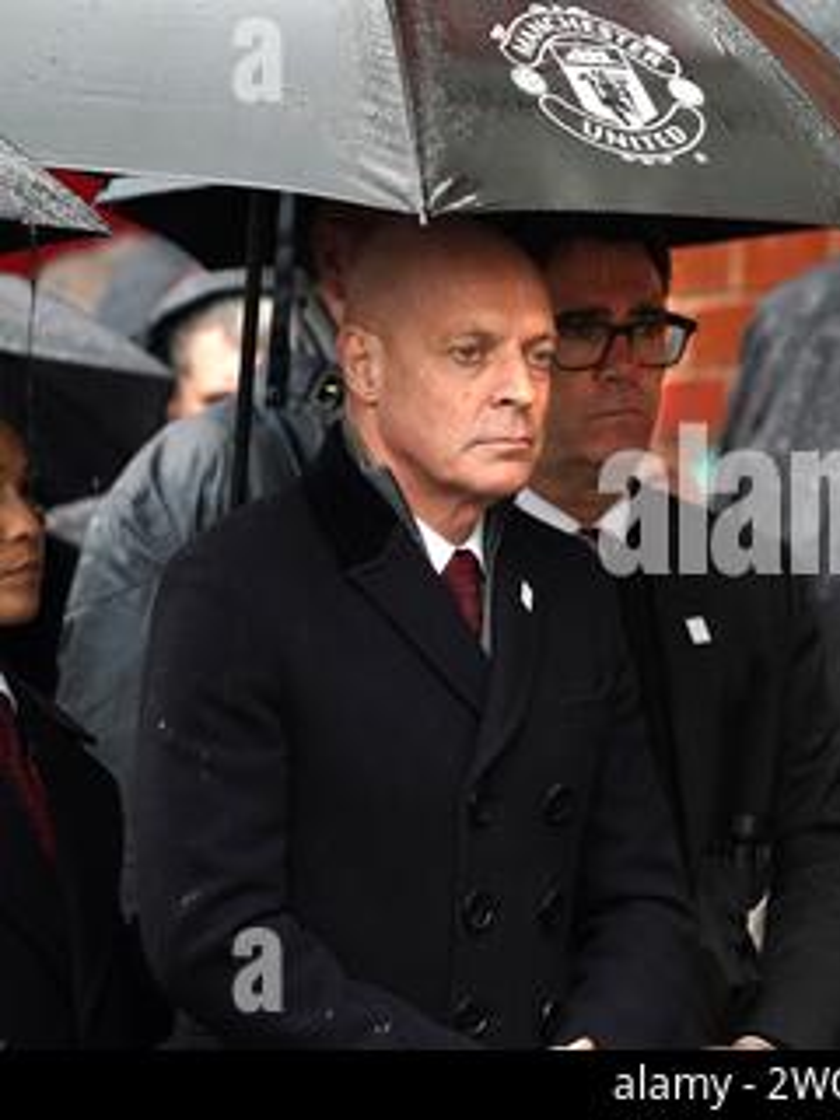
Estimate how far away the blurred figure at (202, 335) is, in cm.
1798.4
